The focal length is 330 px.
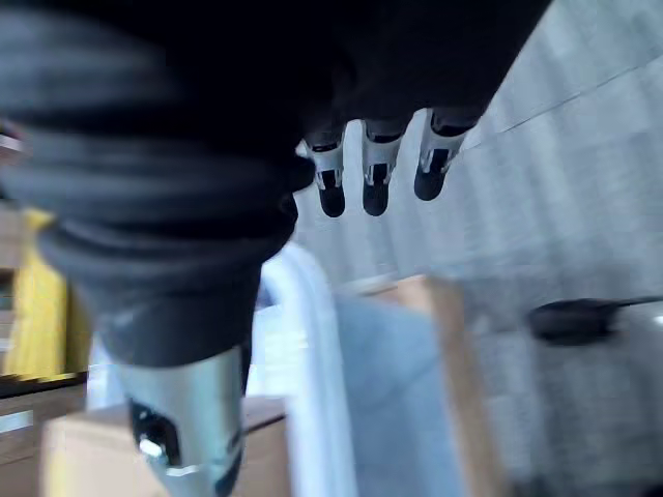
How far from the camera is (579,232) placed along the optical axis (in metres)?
0.564

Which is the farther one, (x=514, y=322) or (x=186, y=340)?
(x=514, y=322)

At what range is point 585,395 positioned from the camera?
531mm

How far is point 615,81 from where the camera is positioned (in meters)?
0.542

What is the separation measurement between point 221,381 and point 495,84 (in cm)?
10.4

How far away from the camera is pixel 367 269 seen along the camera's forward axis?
2.574 feet

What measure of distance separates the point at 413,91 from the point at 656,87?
2.327 ft

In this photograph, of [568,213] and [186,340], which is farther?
[568,213]

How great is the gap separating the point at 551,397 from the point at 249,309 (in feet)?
2.203

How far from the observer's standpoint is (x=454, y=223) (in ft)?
2.267

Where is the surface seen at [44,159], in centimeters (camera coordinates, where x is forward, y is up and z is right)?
(4.8, 1.5, -4.0)

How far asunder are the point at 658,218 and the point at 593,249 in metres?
0.093

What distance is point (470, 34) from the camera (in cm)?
7.2

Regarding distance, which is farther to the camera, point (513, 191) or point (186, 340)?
point (513, 191)

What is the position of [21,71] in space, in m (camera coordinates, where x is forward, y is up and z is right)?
(0.042, 0.025, -0.038)

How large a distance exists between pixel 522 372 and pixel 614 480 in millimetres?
193

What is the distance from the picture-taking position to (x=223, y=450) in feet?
0.264

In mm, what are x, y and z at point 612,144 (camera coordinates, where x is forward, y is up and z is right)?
(545, 199, 497)

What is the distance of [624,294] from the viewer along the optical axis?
0.522 m

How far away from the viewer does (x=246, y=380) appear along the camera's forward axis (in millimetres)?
78
